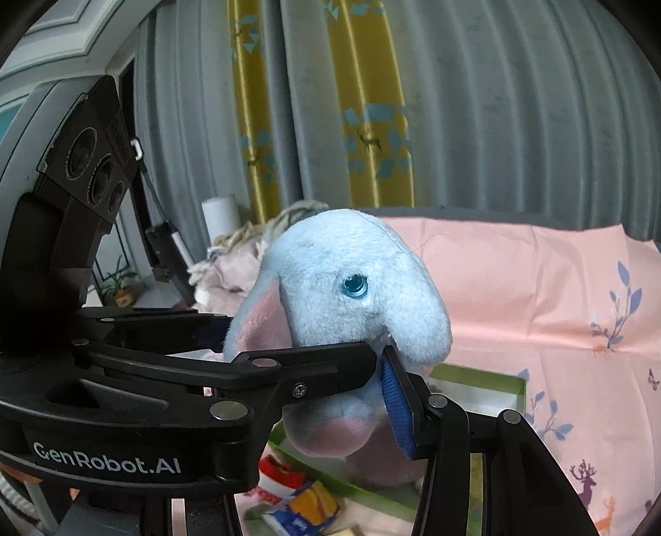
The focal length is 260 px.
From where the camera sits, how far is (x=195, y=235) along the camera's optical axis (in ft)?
4.617

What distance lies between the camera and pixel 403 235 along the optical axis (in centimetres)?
53.2

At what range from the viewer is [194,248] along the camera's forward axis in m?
1.453

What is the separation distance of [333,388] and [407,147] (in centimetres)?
95.4

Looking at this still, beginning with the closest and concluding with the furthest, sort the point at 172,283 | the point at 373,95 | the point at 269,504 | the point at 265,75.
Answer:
the point at 269,504 → the point at 373,95 → the point at 265,75 → the point at 172,283

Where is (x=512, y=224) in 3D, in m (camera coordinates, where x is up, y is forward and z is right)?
(0.097, 0.449, 0.383)

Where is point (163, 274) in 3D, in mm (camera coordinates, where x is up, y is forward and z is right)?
(-39, 2049, -1527)

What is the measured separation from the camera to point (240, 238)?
2.287 feet

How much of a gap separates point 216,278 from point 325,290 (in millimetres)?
525

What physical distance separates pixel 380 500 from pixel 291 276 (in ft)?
0.734

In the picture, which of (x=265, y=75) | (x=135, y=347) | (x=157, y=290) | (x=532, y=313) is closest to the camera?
(x=135, y=347)

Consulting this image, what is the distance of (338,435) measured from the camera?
0.094 meters

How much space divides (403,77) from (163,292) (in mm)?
2166

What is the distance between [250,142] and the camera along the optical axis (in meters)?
1.011

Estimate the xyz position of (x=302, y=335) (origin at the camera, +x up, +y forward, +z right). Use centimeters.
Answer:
(-2.7, 10.1, -1.1)

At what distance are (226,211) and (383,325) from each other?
3.563 feet

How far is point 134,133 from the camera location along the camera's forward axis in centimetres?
127.9

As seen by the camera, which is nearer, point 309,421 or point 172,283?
point 309,421

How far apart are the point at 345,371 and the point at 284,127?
3.319 feet

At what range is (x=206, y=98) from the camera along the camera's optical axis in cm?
101.7

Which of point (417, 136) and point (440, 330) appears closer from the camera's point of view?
point (440, 330)

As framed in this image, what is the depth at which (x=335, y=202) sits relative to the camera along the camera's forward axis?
1009mm

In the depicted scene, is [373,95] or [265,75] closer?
[373,95]
